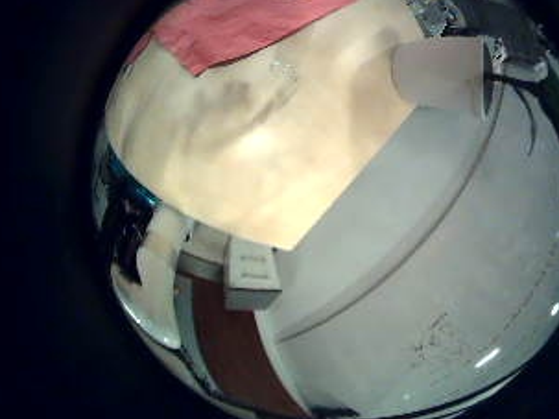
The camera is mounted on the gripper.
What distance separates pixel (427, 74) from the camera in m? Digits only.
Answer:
0.066
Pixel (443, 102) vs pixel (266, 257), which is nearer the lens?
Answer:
pixel (443, 102)
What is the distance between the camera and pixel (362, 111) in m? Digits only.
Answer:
0.208
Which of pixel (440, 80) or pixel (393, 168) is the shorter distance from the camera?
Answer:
pixel (440, 80)
